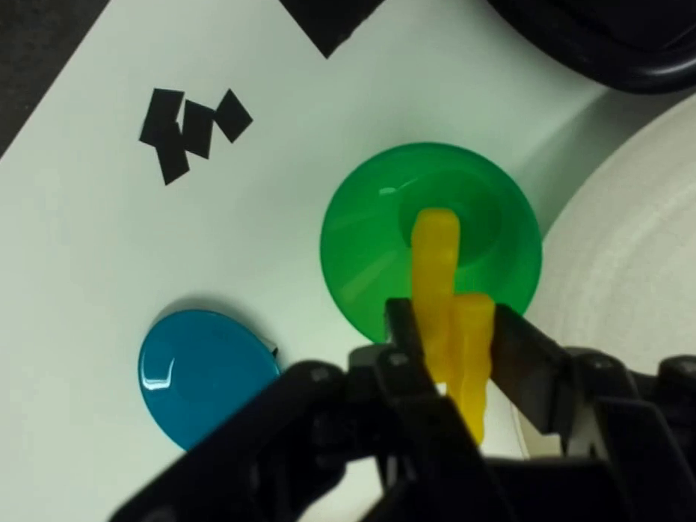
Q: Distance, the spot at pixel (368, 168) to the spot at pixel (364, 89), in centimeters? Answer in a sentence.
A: It comes to 8.7 cm.
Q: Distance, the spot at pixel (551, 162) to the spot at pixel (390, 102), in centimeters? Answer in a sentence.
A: It comes to 7.8 cm.
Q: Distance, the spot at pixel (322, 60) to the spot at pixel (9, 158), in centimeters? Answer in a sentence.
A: It comes to 20.7 cm.
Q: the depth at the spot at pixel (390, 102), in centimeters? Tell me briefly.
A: 25.8 cm or so.
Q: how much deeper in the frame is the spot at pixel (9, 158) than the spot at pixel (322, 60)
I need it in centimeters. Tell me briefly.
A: 6.8 cm.
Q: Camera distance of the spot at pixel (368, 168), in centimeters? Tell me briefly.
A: Roughly 18.9 cm.
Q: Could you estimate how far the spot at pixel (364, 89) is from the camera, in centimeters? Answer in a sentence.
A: I'd estimate 26.1 cm.
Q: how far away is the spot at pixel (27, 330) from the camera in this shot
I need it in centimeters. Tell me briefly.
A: Looks like 36.1 cm.
